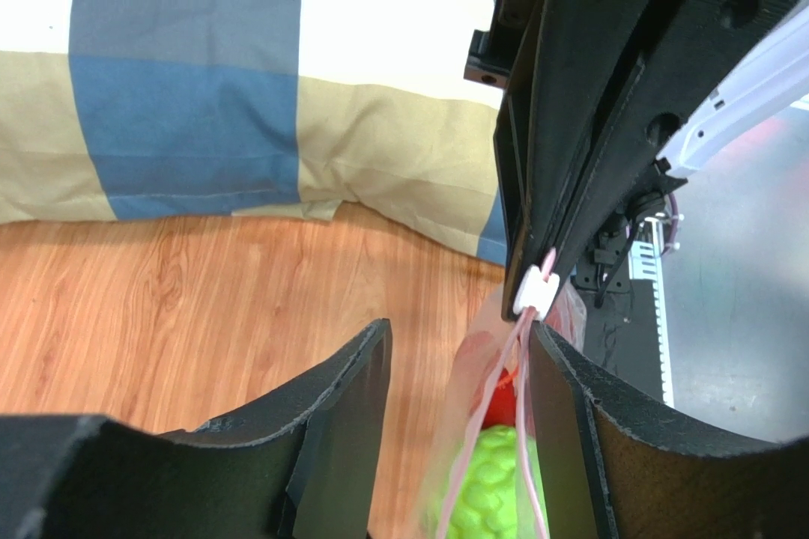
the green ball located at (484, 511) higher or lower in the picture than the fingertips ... Lower.
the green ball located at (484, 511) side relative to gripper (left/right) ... Right.
